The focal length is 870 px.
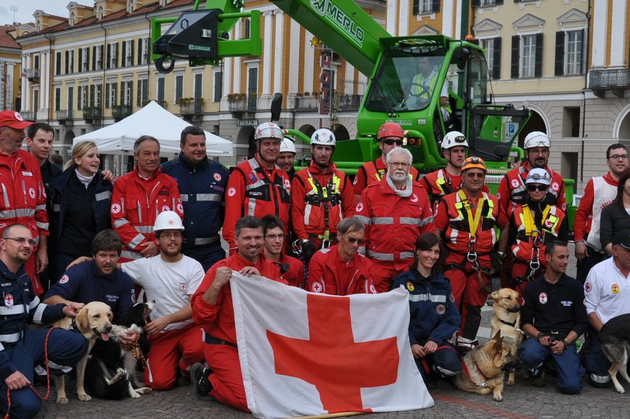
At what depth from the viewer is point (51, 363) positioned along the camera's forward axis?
6.85m

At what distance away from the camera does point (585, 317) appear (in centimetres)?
787

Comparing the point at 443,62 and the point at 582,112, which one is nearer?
the point at 443,62

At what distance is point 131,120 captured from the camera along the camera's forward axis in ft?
69.0

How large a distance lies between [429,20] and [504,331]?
146 ft

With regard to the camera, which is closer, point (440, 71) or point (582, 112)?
point (440, 71)

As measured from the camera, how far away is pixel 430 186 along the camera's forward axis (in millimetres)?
8987

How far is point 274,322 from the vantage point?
6.97 m

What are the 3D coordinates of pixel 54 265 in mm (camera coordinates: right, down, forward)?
(-2486, 532, 8421)

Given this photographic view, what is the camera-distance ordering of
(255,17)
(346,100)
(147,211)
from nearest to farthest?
1. (147,211)
2. (255,17)
3. (346,100)

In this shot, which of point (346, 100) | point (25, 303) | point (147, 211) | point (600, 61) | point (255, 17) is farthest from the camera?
point (346, 100)

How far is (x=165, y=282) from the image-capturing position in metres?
7.64

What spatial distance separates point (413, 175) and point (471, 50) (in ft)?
18.4

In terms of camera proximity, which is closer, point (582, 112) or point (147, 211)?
point (147, 211)

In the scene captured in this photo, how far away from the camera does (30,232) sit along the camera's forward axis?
682 cm

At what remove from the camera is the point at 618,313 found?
781 centimetres

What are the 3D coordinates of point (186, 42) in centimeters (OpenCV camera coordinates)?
(-148, -193, 1016)

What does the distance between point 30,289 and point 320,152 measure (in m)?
3.25

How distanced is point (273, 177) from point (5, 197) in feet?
8.07

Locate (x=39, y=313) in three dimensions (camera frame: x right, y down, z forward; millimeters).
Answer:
(-2176, 827, 6972)

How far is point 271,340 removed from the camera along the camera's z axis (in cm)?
693

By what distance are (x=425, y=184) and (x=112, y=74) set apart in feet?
236

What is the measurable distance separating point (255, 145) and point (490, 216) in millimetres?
2494
